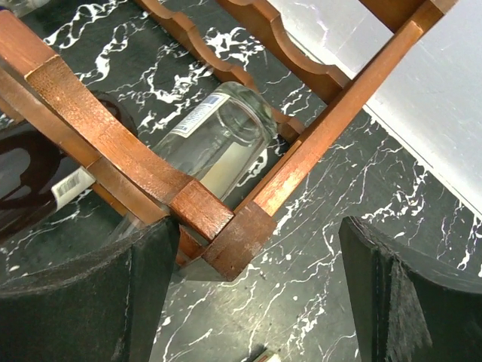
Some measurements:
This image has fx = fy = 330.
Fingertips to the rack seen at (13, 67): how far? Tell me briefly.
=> I estimate 11.6 cm.
